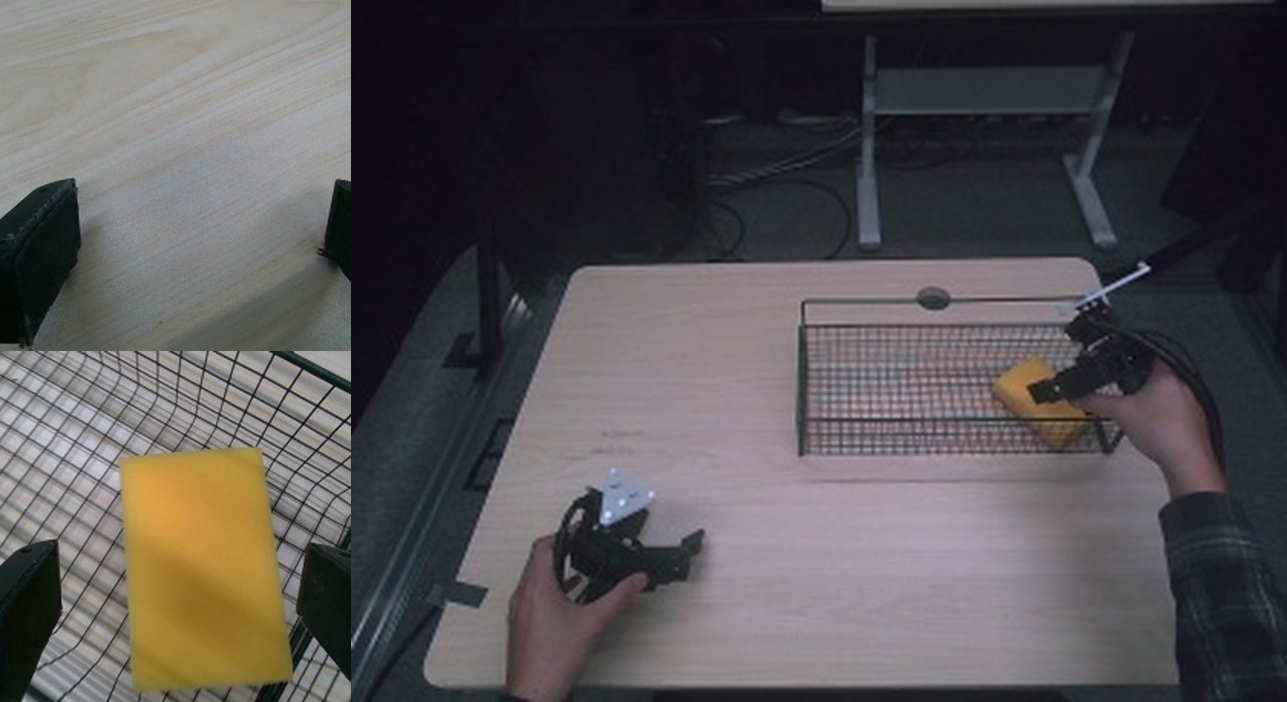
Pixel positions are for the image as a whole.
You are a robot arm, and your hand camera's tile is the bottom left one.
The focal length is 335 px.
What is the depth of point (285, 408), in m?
0.201
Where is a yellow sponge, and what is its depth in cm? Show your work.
Pixel: (202, 564)
Endpoints: (199, 451), (213, 687)
Apparent size = sqrt((213 - 199)^2 + (687 - 451)^2) = 236 px
True size ≈ 10.7 cm
Distance = focal length * true size / apparent size = 335 * 10.7 / 236 = 15.2 cm
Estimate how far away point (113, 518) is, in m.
0.188
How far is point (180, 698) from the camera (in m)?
0.170
